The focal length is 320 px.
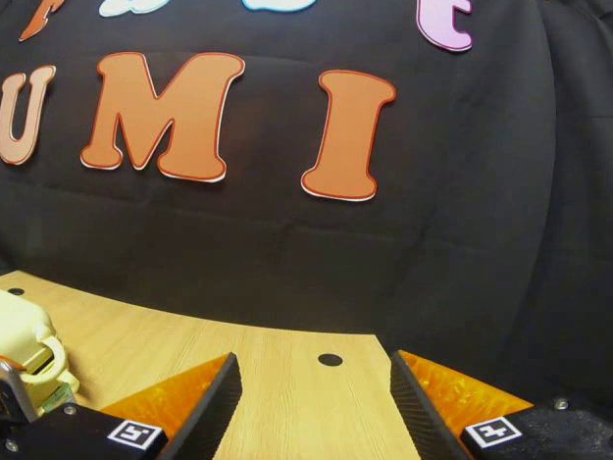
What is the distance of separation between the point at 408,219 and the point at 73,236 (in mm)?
836

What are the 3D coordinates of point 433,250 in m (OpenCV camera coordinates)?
(0.303, 0.058, 0.708)

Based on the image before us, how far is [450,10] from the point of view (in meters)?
0.560

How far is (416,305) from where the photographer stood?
0.743m

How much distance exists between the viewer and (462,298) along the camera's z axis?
0.699 meters

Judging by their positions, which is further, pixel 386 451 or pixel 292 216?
pixel 292 216

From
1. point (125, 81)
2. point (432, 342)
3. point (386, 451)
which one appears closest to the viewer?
point (386, 451)

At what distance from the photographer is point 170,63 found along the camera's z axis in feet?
1.837

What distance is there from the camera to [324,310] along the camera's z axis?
75.0 centimetres

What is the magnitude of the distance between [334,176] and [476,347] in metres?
0.632

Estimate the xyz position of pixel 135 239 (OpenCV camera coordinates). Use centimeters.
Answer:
(-40.1, 2.9, 65.9)

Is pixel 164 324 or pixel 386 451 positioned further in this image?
pixel 164 324

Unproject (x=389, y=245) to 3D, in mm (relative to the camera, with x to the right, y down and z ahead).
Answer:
(193, 42, 706)

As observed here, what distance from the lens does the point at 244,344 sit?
659 mm

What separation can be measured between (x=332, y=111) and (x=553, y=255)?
0.647 meters

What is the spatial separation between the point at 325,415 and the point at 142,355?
380 mm

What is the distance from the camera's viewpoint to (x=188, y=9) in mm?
534

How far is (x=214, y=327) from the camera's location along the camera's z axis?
71.6 centimetres

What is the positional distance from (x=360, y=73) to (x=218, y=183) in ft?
1.349

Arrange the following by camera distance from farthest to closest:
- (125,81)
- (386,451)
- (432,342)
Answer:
(432,342), (125,81), (386,451)

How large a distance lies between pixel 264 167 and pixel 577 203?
2.406 ft

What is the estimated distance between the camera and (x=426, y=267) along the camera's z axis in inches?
28.33
